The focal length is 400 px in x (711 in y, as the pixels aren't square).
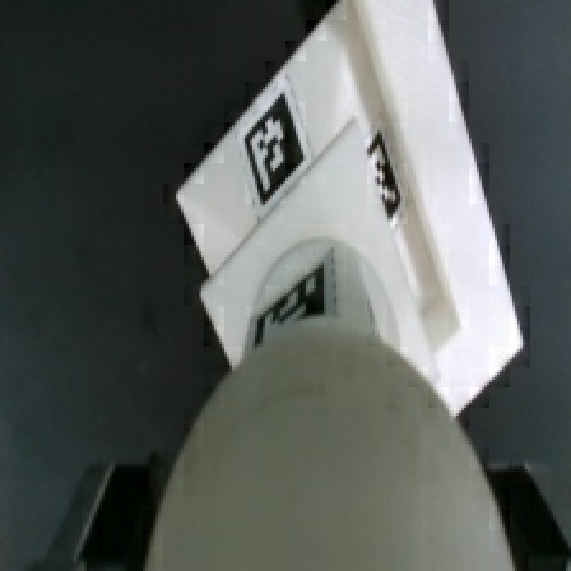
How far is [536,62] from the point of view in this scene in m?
0.173

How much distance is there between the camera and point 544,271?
0.191 meters

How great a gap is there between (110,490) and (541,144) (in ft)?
0.612

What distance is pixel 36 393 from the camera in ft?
0.655

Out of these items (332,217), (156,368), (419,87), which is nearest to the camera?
(332,217)

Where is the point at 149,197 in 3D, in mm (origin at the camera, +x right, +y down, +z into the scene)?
(-63, -21, 181)

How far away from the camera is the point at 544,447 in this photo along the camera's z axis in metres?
0.210

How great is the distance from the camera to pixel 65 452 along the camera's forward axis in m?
0.207

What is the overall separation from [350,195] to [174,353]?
0.113 m

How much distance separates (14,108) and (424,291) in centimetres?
18.3

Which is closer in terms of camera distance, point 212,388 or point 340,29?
point 340,29

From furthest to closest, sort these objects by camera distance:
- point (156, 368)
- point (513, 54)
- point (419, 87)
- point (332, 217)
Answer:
point (156, 368), point (513, 54), point (419, 87), point (332, 217)

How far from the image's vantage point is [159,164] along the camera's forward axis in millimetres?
179

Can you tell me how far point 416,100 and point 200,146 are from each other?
0.299 ft

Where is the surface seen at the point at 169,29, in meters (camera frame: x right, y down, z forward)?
(-0.050, -0.059, 0.168)

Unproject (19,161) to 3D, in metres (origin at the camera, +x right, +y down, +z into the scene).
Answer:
(-0.119, -0.029, 0.177)

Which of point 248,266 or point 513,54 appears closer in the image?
point 248,266

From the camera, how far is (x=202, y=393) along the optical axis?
201 mm

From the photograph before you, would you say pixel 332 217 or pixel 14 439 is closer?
pixel 332 217

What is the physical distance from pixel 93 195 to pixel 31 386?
67 mm

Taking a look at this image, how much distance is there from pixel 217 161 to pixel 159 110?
0.030 m

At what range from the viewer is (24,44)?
0.550 ft

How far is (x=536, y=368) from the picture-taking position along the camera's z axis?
20.1 cm
